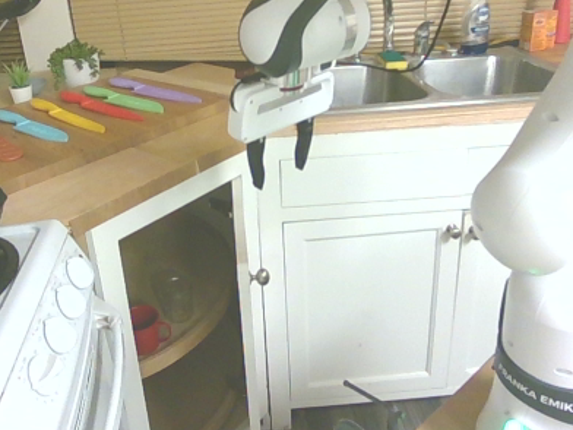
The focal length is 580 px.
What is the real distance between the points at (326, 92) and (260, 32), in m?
0.274
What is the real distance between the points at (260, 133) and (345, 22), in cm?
21.9
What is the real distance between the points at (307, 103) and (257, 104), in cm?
10.6
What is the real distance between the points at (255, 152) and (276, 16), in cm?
27.4
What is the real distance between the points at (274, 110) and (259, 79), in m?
0.055
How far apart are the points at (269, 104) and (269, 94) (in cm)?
1.8
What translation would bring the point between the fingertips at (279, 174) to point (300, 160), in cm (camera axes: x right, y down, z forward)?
3.5, -2.4, 1.2
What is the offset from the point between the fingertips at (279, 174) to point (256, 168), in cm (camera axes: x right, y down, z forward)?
-4.0, -1.1, -4.3
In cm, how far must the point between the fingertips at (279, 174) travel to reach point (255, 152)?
8.4
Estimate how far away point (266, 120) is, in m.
0.861
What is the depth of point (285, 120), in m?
0.888
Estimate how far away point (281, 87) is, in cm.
85.4
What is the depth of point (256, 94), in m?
0.828
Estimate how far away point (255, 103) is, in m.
0.832
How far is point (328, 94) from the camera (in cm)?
93.3
